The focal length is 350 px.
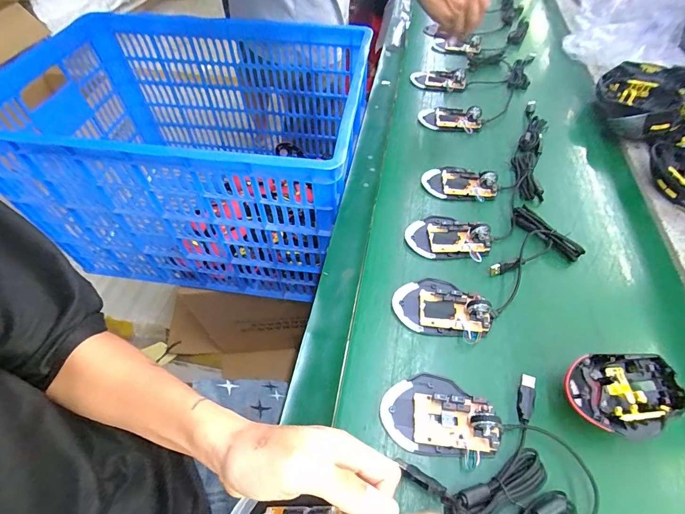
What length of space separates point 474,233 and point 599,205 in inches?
8.36

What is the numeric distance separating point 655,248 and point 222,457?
567 mm

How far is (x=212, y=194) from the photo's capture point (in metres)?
0.568

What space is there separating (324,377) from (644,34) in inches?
37.43

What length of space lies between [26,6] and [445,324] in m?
2.727

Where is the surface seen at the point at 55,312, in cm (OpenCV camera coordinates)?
(-24.1, 4.7, 29.3)

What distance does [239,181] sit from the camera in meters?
0.535

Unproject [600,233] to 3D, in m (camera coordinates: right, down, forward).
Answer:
(0.356, -0.033, 0.480)

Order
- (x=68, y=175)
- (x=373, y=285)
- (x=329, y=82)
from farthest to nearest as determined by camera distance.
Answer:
(x=329, y=82) > (x=68, y=175) > (x=373, y=285)

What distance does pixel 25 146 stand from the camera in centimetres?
53.6

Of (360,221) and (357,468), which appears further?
(360,221)

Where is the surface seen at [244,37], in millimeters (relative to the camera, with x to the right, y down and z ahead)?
(-224, -499, 795)

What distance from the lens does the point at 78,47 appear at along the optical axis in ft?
2.458

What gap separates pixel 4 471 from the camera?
0.221m

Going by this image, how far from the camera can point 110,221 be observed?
25.98 inches

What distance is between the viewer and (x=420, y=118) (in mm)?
640

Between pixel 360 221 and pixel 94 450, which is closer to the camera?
pixel 94 450

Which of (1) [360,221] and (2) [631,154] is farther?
(2) [631,154]

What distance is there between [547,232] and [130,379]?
0.492m

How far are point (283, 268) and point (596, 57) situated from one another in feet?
2.658

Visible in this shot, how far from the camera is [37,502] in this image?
0.772 feet

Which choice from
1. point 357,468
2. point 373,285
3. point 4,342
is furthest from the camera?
point 373,285

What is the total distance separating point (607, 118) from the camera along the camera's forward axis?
0.592 m
